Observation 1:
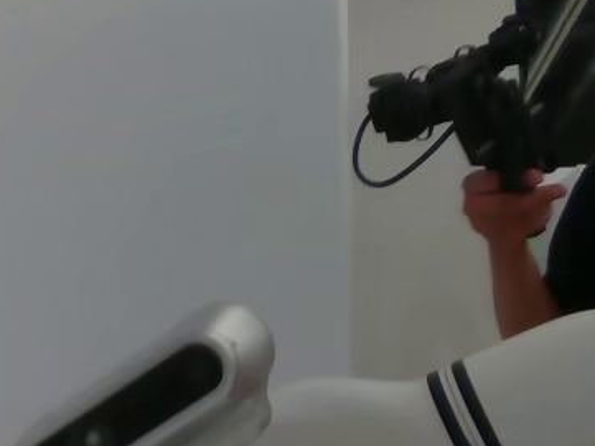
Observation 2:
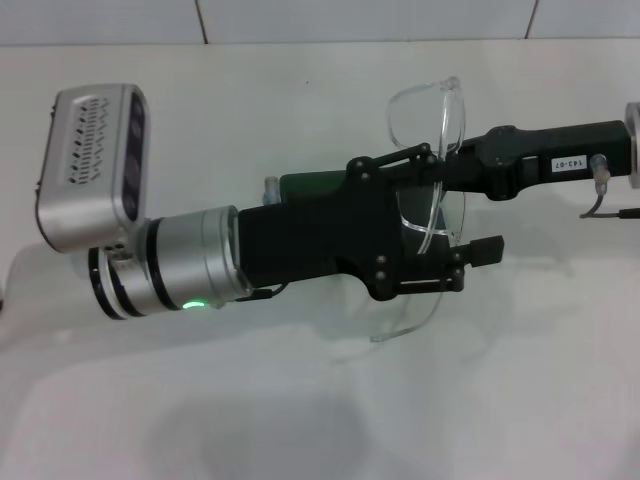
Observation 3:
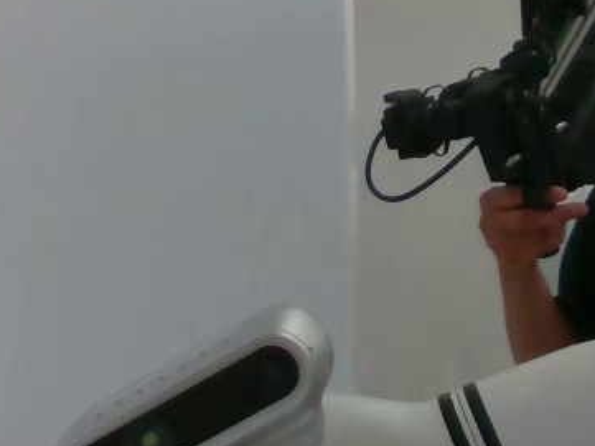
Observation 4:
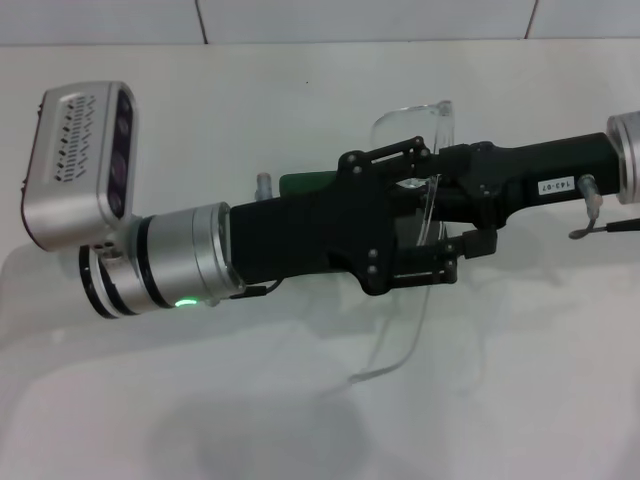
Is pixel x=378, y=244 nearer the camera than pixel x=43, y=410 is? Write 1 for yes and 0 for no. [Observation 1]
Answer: 0
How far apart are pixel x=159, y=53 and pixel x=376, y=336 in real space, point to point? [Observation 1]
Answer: About 83.2 centimeters
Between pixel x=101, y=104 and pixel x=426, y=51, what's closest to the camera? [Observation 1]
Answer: Pixel x=101, y=104
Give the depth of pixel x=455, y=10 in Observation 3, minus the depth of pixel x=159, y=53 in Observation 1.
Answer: 95.0 centimeters
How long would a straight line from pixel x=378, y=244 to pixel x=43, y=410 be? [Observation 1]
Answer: About 89.5 centimeters
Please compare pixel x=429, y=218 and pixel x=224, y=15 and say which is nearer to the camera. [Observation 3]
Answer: Pixel x=224, y=15
